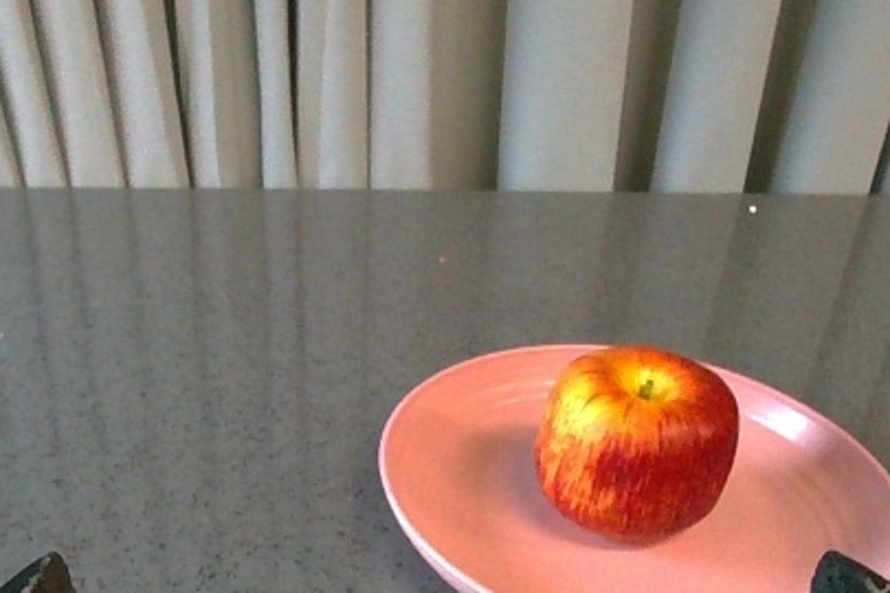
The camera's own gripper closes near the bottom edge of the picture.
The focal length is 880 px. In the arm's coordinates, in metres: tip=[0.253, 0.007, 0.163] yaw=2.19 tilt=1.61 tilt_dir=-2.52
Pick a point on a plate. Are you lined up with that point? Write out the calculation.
Plate: pixel (482, 512)
Spot straight below the gripper: below the image
Offset right in the image ≈ 0.047 m
Offset up in the image ≈ 0.202 m
Image right, in the arm's axes = (cos(yaw), sin(yaw)) = (cos(2.19), sin(2.19)) = (-0.580, 0.814)
Image up, in the arm's axes = (-sin(yaw), cos(yaw)) = (-0.814, -0.580)
Move = offset right × image right + offset up × image up = 0.047 × (-0.580, 0.814) + 0.202 × (-0.814, -0.580) = (-0.192, -0.079) m
Target = tip + move = (0.253, 0.007) + (-0.192, -0.079) = (0.061, -0.072) m
Length of the move = √((-0.192)² + (-0.079)²) = 0.208 m
Lined up (within 0.02 m)? 0.208 ≥ 0.02, so no
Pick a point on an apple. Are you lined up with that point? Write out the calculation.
Apple: pixel (636, 446)
Spot straight below the gripper: below the image
Offset right in the image ≈ 0.089 m
Offset up in the image ≈ 0.170 m
Image right, in the arm's axes = (cos(yaw), sin(yaw)) = (cos(2.19), sin(2.19)) = (-0.580, 0.814)
Image up, in the arm's axes = (-sin(yaw), cos(yaw)) = (-0.814, -0.580)
Move = offset right × image right + offset up × image up = 0.089 × (-0.580, 0.814) + 0.170 × (-0.814, -0.580) = (-0.190, -0.026) m
Target = tip + move = (0.253, 0.007) + (-0.190, -0.026) = (0.063, -0.019) m
Length of the move = √((-0.190)² + (-0.026)²) = 0.192 m
Lined up (within 0.02 m)? 0.192 ≥ 0.02, so no
